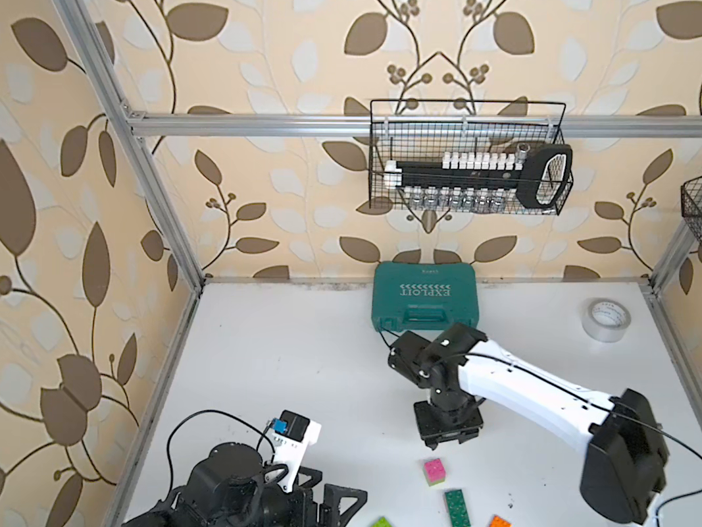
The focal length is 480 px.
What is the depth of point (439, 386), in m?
0.640
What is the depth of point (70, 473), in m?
0.814
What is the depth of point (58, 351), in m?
0.782
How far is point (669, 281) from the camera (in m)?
1.230
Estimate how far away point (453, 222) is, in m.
1.127
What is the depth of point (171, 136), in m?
0.964
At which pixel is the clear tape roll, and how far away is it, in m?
(605, 319), 1.145 m
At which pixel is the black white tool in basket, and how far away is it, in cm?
(541, 176), 85.2 cm
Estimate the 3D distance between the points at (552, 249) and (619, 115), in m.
0.338
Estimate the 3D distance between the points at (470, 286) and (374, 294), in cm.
23.3
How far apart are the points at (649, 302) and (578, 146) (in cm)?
45.9
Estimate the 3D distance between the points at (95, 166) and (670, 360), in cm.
123.4
